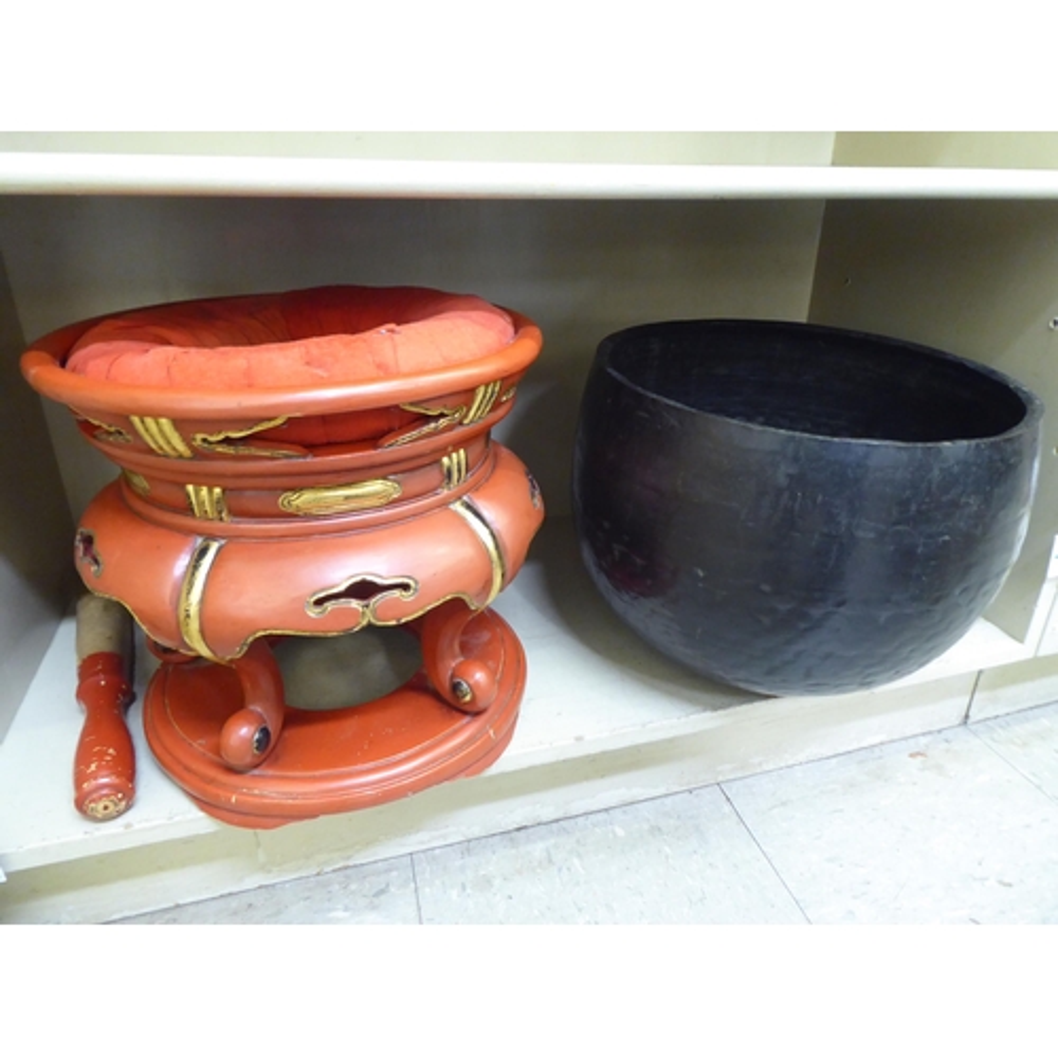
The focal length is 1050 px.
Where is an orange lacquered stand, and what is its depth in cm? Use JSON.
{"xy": [305, 527], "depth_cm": 79.8}
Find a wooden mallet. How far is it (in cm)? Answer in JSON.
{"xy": [104, 709], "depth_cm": 95.8}
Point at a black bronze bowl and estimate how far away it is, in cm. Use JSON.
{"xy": [798, 498], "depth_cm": 84.0}
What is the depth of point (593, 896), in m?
1.006
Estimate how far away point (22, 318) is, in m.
1.117
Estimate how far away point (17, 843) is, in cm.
86.6
